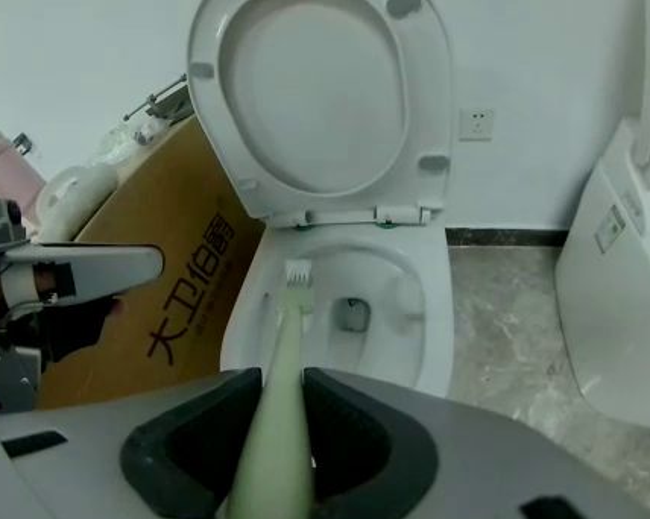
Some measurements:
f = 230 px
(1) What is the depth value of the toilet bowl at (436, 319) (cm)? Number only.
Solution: 31.4
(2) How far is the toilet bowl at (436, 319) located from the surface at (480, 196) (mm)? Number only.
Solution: 516
